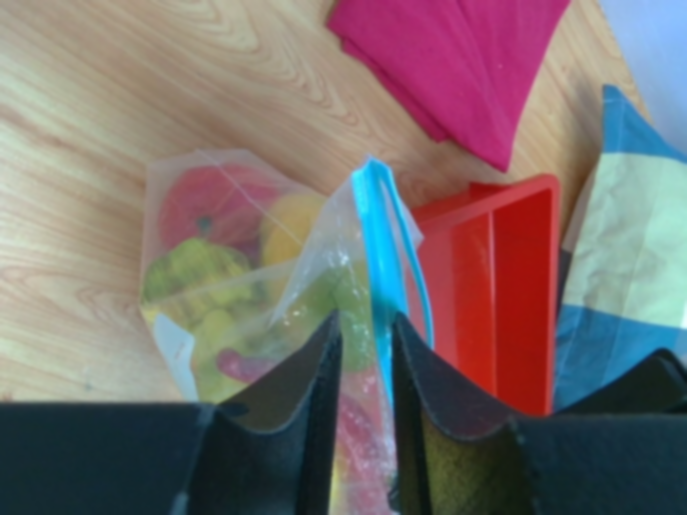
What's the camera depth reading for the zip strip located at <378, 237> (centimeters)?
About 15.1 centimetres.
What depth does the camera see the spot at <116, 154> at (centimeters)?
About 30.8 centimetres.
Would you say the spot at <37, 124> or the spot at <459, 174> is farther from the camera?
The spot at <459, 174>.
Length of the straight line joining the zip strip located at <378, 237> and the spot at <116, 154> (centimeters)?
About 23.1 centimetres.
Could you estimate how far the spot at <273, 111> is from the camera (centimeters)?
About 35.9 centimetres.
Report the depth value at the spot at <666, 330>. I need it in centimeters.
About 54.1 centimetres.
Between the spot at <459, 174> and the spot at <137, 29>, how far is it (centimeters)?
About 31.8 centimetres.
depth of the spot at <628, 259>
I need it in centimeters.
About 54.7 centimetres.
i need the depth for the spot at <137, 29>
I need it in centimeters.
About 29.7 centimetres.
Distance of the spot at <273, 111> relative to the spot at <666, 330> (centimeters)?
About 52.3 centimetres.
